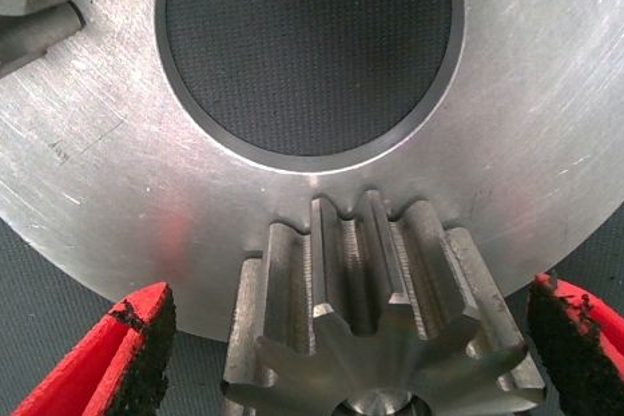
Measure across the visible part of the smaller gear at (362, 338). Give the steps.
Physical span ≈ 4.4 cm
Edges: (230, 338), (523, 338)
Apparent span = 523 − 230 = 293 px
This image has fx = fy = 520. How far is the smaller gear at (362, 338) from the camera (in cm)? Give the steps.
Depth = focal length × physical span / apparent span = 520 × 4.4 / 293 = 7.8 cm
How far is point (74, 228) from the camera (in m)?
0.098
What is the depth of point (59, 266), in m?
0.102
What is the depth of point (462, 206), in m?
0.099
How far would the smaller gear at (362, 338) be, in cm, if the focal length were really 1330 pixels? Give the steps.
Depth = focal length × physical span / apparent span = 1330 × 4.4 / 293 = 20.0 cm
